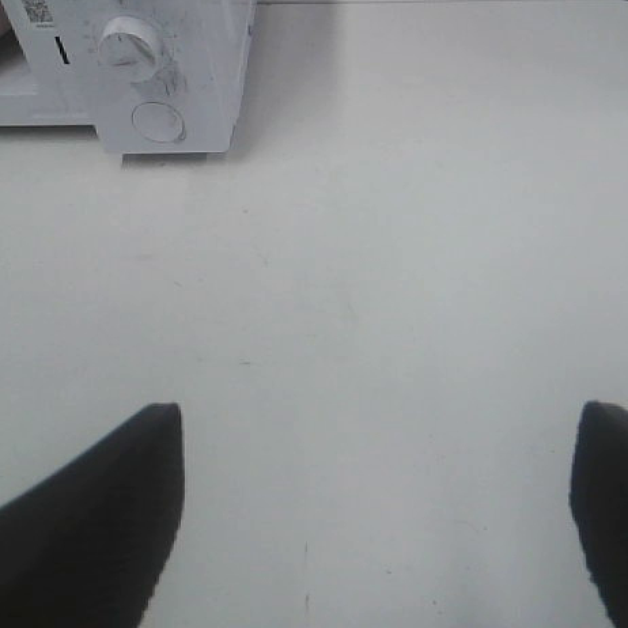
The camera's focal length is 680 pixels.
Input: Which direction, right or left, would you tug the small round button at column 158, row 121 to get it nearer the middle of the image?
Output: right
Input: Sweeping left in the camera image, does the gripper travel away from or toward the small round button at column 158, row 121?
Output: toward
